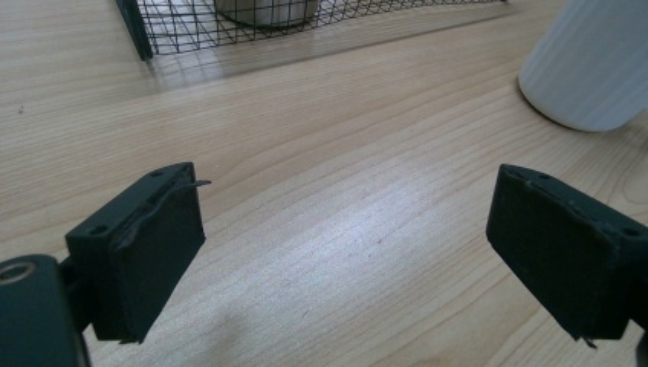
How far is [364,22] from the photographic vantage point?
285 millimetres

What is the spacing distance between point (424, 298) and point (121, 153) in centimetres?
16.7

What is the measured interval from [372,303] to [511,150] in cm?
14.5

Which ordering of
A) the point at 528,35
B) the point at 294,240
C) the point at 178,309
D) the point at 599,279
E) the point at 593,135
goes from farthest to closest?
the point at 528,35
the point at 593,135
the point at 294,240
the point at 178,309
the point at 599,279

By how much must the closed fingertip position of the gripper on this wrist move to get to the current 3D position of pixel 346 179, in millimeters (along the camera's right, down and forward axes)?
(2, -4, 71)

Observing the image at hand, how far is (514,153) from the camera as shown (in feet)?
0.707

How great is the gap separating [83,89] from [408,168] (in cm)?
19.7

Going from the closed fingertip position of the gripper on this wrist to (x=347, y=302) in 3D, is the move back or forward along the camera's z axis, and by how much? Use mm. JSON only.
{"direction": "forward", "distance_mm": 33}

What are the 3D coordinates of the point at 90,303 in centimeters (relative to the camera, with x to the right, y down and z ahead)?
(-4.4, 2.3, 6.2)

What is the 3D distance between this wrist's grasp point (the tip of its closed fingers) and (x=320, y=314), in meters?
0.061

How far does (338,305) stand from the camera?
143 mm

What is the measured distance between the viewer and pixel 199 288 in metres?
0.138

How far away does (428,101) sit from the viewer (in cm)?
23.3

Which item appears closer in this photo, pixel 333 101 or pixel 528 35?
pixel 333 101

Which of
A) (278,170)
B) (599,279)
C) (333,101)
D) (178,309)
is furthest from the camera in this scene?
(333,101)

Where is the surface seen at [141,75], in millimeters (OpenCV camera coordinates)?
(-115, -68, 207)

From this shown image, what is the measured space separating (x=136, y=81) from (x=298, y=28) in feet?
0.420

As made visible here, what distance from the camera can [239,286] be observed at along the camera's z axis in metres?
0.141

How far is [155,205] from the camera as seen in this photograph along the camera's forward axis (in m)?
0.073

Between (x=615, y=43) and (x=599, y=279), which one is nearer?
(x=599, y=279)

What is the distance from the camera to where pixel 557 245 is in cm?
7.4

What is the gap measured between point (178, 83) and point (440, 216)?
177 mm

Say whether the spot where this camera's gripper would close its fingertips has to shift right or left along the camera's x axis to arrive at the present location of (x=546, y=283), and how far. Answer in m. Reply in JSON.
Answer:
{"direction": "right", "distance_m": 0.042}

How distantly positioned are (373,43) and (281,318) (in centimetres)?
22.1

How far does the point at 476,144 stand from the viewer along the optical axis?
214 millimetres

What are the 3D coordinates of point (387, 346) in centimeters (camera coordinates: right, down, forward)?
(2.6, 6.7, 13.6)
